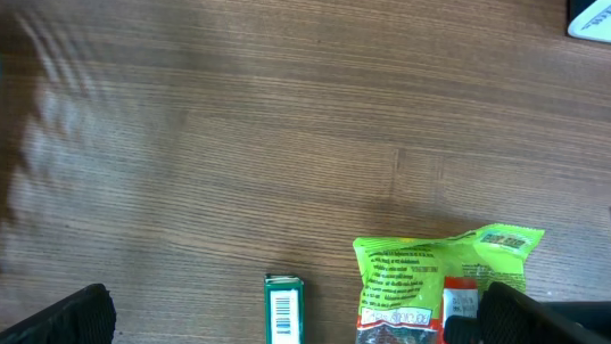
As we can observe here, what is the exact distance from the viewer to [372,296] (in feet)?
0.794

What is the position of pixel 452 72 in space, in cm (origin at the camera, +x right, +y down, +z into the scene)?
(12.0, -8.1, 30.3)

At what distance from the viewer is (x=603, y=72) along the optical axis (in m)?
0.320

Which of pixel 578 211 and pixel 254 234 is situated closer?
pixel 254 234

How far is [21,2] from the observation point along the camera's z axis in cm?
26.9

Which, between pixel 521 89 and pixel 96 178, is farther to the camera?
pixel 521 89

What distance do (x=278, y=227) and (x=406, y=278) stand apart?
9.5cm

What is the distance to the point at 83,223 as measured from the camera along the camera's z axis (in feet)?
0.835

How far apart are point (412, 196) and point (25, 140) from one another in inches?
11.24

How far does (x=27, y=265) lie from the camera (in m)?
0.247

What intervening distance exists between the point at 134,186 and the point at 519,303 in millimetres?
248

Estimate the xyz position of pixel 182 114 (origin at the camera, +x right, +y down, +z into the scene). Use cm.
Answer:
(-9.1, -4.3, 27.2)

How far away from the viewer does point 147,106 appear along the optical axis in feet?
0.886

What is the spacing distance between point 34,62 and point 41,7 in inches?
1.69

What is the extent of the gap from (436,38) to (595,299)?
0.798 ft

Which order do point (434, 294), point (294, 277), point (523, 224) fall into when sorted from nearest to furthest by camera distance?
point (434, 294) → point (294, 277) → point (523, 224)

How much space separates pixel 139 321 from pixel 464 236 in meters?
0.239

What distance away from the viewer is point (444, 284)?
243 mm

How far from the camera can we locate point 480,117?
0.985ft

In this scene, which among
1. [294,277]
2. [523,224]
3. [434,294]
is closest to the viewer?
[434,294]

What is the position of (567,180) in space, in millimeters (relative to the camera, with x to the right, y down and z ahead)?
(214, 7, 302)

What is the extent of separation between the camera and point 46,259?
0.816 feet
